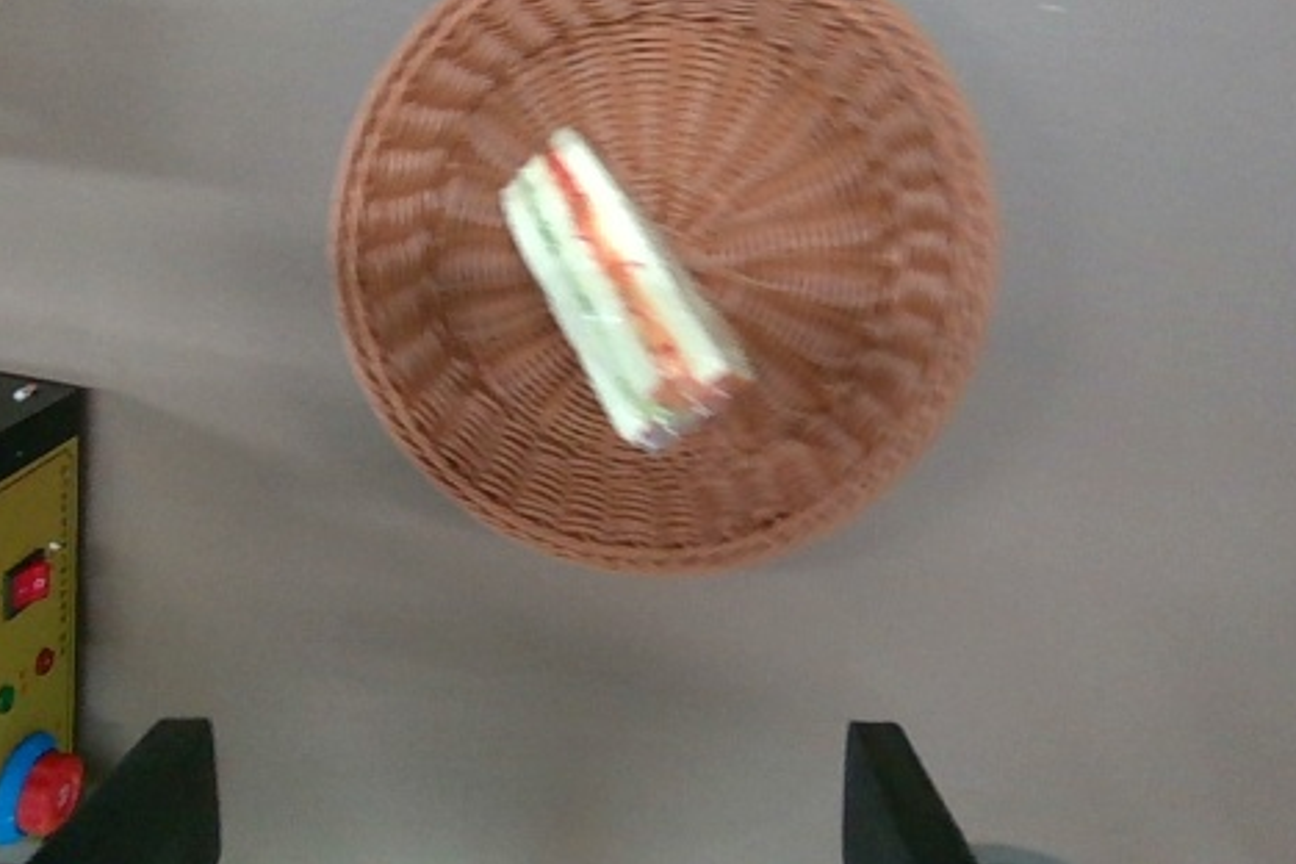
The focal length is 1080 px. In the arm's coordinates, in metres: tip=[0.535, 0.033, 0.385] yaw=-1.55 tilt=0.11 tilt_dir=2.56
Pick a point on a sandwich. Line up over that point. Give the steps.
Sandwich: pixel (618, 289)
Where the gripper would land: (627, 351)
Offset right in the image ≈ -0.005 m
Offset up in the image ≈ 0.022 m
Image right, in the arm's axes = (cos(yaw), sin(yaw)) = (cos(-1.55), sin(-1.55)) = (0.021, -1.000)
Image up, in the arm's axes = (-sin(yaw), cos(yaw)) = (1.000, 0.021)
Move = offset right · image right + offset up · image up = -0.005 · (0.021, -1.000) + 0.022 · (1.000, 0.021) = (0.022, 0.005) m
Target = tip + move = (0.535, 0.033) + (0.022, 0.005) = (0.557, 0.038) m
Distance to move = √(0.022² + 0.005²) = 0.023 m
Lined up before the move (within 0.02 m)? 0.023 ≥ 0.02, so no
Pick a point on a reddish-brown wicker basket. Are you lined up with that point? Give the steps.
Reddish-brown wicker basket: pixel (834, 78)
Where the gripper would land: (627, 351)
Offset right in the image ≈ 0.089 m
Offset up in the image ≈ 0.106 m
Image right, in the arm's axes = (cos(yaw), sin(yaw)) = (cos(-1.55), sin(-1.55)) = (0.021, -1.000)
Image up, in the arm's axes = (-sin(yaw), cos(yaw)) = (1.000, 0.021)
Move = offset right · image right + offset up · image up = 0.089 · (0.021, -1.000) + 0.106 · (1.000, 0.021) = (0.108, -0.087) m
Target = tip + move = (0.535, 0.033) + (0.108, -0.087) = (0.643, -0.054) m
Distance to move = √(0.108² + (-0.087)²) = 0.139 m
Lined up (within 0.02 m)? 0.139 ≥ 0.02, so no
